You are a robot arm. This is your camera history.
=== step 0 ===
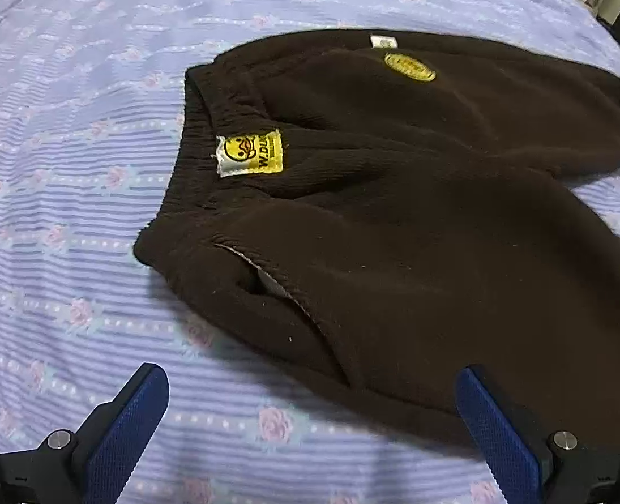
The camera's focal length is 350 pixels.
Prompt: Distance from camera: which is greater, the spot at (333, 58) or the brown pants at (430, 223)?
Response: spot at (333, 58)

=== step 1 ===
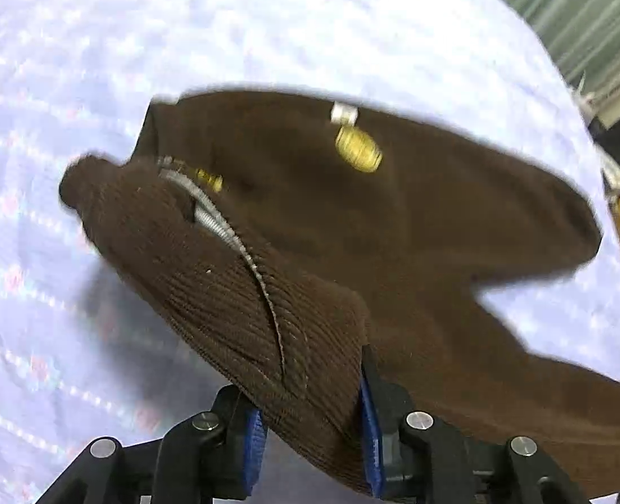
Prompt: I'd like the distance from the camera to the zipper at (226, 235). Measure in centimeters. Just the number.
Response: 10.1

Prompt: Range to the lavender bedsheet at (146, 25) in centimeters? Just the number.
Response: 30.6

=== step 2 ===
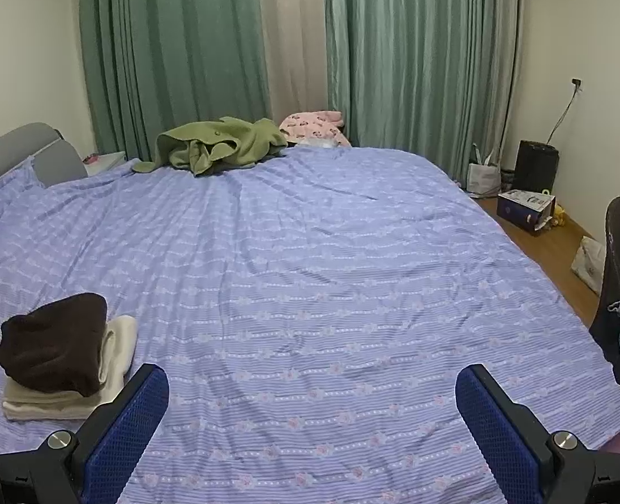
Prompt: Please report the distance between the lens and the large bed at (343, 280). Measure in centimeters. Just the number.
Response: 80.5

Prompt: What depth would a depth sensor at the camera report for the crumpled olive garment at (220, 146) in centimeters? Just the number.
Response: 142.7

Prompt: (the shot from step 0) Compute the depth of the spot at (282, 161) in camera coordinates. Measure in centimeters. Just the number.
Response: 19.8

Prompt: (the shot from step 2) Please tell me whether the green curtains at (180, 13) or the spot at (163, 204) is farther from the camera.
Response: green curtains at (180, 13)

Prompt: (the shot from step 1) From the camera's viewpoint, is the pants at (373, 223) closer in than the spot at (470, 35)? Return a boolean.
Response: True

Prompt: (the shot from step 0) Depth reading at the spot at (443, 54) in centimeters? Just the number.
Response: 26.5

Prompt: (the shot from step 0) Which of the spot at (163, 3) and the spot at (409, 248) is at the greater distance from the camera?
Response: spot at (163, 3)

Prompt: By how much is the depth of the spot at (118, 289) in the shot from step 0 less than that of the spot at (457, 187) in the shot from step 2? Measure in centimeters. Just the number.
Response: 115.3

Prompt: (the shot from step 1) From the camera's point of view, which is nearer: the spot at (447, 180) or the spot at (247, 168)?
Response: spot at (247, 168)

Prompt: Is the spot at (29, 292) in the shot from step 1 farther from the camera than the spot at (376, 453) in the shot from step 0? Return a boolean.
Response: True

